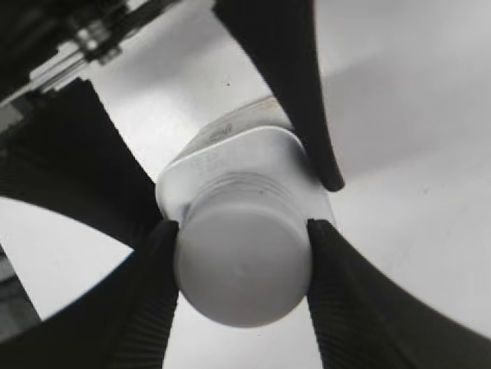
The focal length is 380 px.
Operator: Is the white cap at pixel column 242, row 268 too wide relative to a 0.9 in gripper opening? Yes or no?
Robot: yes
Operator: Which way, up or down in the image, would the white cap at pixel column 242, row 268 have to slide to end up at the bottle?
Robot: up
